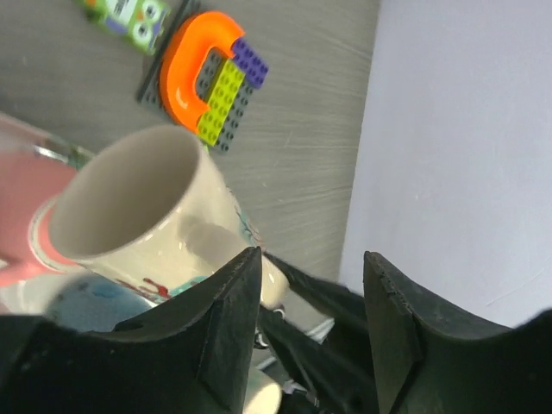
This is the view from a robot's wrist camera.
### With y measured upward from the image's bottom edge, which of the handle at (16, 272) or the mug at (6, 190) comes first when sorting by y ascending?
The handle

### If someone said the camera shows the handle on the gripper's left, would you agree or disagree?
Agree

